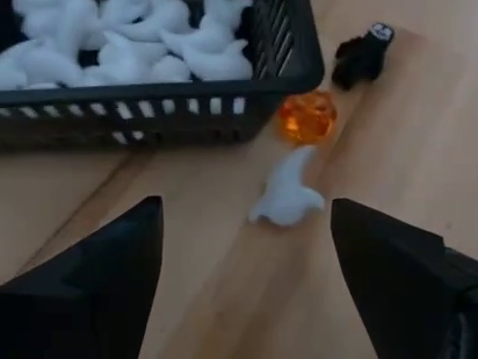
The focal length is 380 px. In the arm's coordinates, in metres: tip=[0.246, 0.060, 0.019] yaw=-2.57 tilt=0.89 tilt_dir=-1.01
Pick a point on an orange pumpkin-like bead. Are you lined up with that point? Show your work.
Orange pumpkin-like bead: at (304, 119)
Where the gripper would land, going straight down: (251, 246)
Gap right in the image ≈ 0.023 m
Gap up in the image ≈ 0.048 m
Image right, in the arm's axes = (cos(yaw), sin(yaw)) = (cos(-2.57), sin(-2.57)) = (-0.841, -0.541)
Image up, in the arm's axes = (-sin(yaw), cos(yaw)) = (0.541, -0.841)
Move = gap right × image right + gap up × image up = 0.023 × (-0.841, -0.541) + 0.048 × (0.541, -0.841) = (0.007, -0.053) m
Goal = tip + move = (0.246, 0.060) + (0.007, -0.053) = (0.253, 0.007) m
Distance to move = √(0.007² + (-0.053)²) = 0.053 m
Lined up (within 0.02 m)? 0.053 ≥ 0.02, so no
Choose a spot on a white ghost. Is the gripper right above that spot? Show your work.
White ghost: at (289, 193)
Where the gripper would land, going straight down: (251, 246)
Gap right in the image ≈ 0.014 m
Gap up in the image ≈ 0.017 m
Image right, in the arm's axes = (cos(yaw), sin(yaw)) = (cos(-2.57), sin(-2.57)) = (-0.841, -0.541)
Image up, in the arm's axes = (-sin(yaw), cos(yaw)) = (0.541, -0.841)
Move = gap right × image right + gap up × image up = 0.014 × (-0.841, -0.541) + 0.017 × (0.541, -0.841) = (-0.003, -0.022) m
Goal = tip + move = (0.246, 0.060) + (-0.003, -0.022) = (0.243, 0.038) m
Distance to move = √((-0.003)² + (-0.022)²) = 0.022 m
Lined up (within 0.02 m)? 0.022 ≥ 0.02, so no
